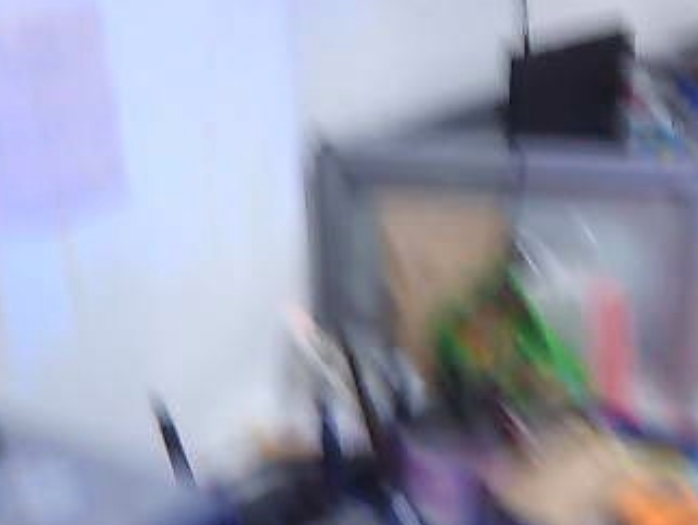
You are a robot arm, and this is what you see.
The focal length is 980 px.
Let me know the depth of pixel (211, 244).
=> 123.0 cm.
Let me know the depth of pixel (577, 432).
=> 117.0 cm.
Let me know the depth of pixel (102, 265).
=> 109.2 cm.
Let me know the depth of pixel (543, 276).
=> 122.4 cm.
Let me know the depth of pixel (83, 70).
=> 104.1 cm.
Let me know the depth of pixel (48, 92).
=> 100.8 cm.
